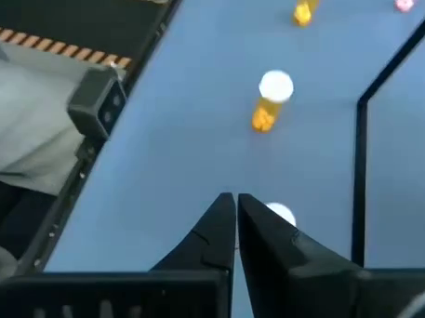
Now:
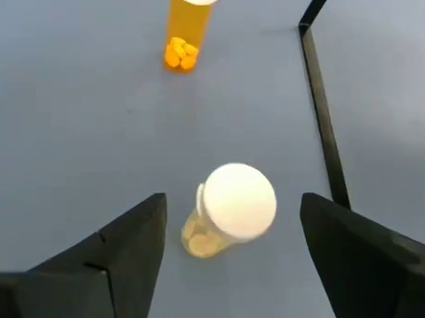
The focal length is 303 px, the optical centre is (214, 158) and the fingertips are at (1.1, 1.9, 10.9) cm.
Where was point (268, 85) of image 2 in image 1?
[322, 147]
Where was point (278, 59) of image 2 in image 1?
[335, 128]
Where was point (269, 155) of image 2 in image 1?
[310, 194]
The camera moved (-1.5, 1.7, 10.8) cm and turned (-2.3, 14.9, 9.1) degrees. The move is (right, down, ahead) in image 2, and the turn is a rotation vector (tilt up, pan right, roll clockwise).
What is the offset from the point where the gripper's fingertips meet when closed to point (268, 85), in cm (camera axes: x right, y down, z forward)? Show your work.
Same point in image 1: (322, 147)
Lens distortion: small
With the camera's turn undone = (322, 147) rotated by (2.3, -14.9, -9.1) degrees = (236, 126)
Shift in y = 126 − 85 = 41 px
Pixels from centre = 126 − 158 = -32 px
Depth = (focal length × move down − pixels from centre × move ahead) ÷ shift = (303 × 1.7 − (-32) × 10.8) ÷ 41 = (515.1 − (-345.6)) ÷ 41 = 860.7 ÷ 41 = 21.0 cm
Right of the camera = (x − centre x) × depth ÷ focal length = (268 − 214) × 21.0 ÷ 303 = 3.7 cm
Down from the camera = (y − centre y) × depth ÷ focal length = (85 − 158) × 21.0 ÷ 303 = -5.1 cm
From the fingertips = (right, down, depth) − fingertips = (3.7, -5.1, 21.0) − (1.1, 1.9, 10.9) = (2.6, -7.0, 10.1) cm
Between the fingers? no
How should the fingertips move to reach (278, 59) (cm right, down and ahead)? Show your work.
Same point in image 1: (335, 128)
Lens distortion: small
With the camera's turn undone = (335, 128) rotated by (2.3, -14.9, -9.1) degrees = (245, 106)
Shift in y = 106 − 59 = 47 px
Pixels from centre = 106 − 158 = -52 px
Depth = (focal length × move down − pixels from centre × move ahead) ÷ shift = (303 × 1.7 − (-52) × 10.8) ÷ 47 = (515.1 − (-561.6)) ÷ 47 = 1076.7 ÷ 47 = 22.9 cm
Right of the camera = (x − centre x) × depth ÷ focal length = (278 − 214) × 22.9 ÷ 303 = 4.8 cm
Down from the camera = (y − centre y) × depth ÷ focal length = (59 − 158) × 22.9 ÷ 303 = -7.5 cm
From the fingertips = (right, down, depth) − fingertips = (4.8, -7.5, 22.9) − (1.1, 1.9, 10.9) = (3.7, -9.4, 12.0) cm
Between the fingers? no
